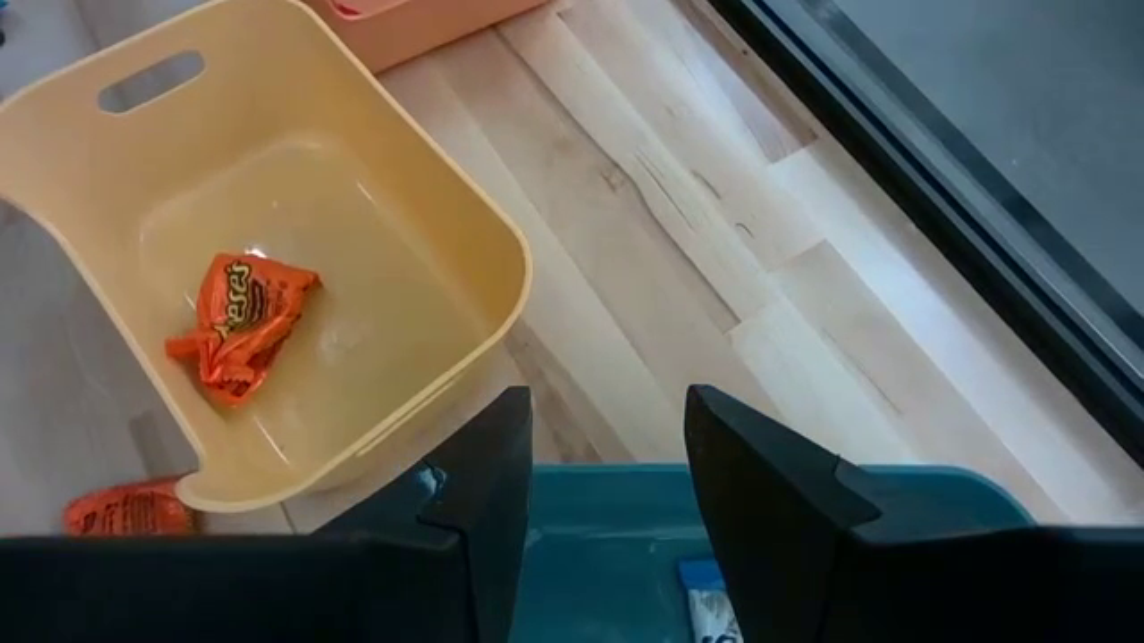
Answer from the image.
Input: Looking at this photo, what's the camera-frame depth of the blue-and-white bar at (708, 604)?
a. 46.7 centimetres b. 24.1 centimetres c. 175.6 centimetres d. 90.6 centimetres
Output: b
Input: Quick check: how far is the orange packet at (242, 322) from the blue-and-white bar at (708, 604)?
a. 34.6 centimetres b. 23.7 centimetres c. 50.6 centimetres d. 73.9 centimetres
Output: b
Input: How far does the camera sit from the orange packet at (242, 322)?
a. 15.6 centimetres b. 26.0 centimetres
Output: b
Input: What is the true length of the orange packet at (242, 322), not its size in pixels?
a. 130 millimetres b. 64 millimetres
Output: b
